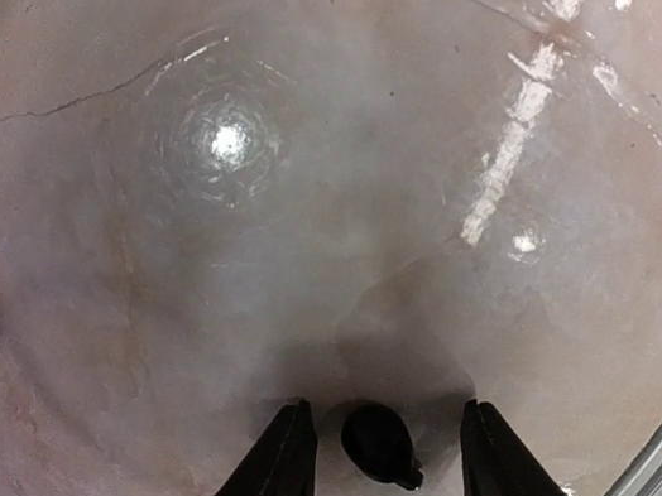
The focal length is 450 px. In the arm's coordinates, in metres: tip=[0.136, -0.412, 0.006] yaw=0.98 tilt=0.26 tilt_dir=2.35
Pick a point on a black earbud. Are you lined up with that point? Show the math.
Black earbud: pixel (378, 442)
Spot straight below the gripper: (387, 423)
Gap right in the picture ≈ -0.002 m
Gap up in the picture ≈ -0.004 m
Picture right, in the arm's axes = (cos(yaw), sin(yaw)) = (cos(0.98), sin(0.98)) = (0.557, 0.830)
Picture up, in the arm's axes = (-sin(yaw), cos(yaw)) = (-0.830, 0.557)
Move = gap right * picture right + gap up * picture up = -0.002 * (0.557, 0.830) + (-0.004) * (-0.830, 0.557) = (0.002, -0.004) m
New position = tip + move = (0.136, -0.412) + (0.002, -0.004) = (0.138, -0.416) m
Length of the move = sqrt(0.002^2 + (-0.004)^2) = 0.004 m
Lined up (within 0.02 m)? 0.004 < 0.02, so yes
